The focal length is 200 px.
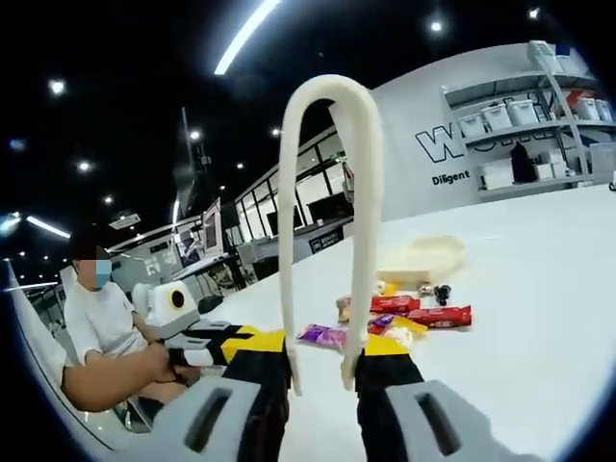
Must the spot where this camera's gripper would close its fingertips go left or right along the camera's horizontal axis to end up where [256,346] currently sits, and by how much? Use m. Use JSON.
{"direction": "left", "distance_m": 0.040}

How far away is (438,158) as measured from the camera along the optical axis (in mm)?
2141

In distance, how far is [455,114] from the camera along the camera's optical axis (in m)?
1.697

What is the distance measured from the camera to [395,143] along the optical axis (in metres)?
2.385

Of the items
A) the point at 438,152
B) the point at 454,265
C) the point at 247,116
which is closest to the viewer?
the point at 454,265

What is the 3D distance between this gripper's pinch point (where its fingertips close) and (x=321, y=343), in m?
0.140

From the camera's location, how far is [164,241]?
419.3 centimetres

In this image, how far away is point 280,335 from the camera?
0.096m

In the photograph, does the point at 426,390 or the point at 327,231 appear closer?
the point at 426,390

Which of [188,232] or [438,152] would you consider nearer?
[438,152]

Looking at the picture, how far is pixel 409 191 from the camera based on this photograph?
252.5cm

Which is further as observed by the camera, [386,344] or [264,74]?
[264,74]

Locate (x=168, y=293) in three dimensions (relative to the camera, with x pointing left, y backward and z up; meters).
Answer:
(0.186, -0.196, -0.063)

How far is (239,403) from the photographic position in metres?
0.042

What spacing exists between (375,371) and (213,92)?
284.7 cm

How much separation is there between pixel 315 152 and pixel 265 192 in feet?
5.584

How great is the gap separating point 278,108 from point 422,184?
2.468 metres

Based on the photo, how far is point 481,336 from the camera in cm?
14.8

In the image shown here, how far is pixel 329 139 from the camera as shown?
360.2 centimetres

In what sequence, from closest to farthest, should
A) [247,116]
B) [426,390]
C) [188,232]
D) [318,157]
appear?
1. [426,390]
2. [247,116]
3. [318,157]
4. [188,232]

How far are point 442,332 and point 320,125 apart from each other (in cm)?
399.5

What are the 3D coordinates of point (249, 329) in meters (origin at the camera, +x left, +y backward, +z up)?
(0.082, -0.215, -0.104)

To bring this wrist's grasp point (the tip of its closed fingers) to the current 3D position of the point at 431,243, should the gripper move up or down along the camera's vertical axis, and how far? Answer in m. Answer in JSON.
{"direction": "up", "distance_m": 0.051}

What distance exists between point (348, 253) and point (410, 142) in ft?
7.833

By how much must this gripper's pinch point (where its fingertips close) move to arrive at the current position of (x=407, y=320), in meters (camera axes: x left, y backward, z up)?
(-0.097, -0.091, -0.040)

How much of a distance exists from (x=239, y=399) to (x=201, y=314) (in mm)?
591

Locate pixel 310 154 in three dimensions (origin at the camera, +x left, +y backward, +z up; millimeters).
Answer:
(186, -4018, 1850)
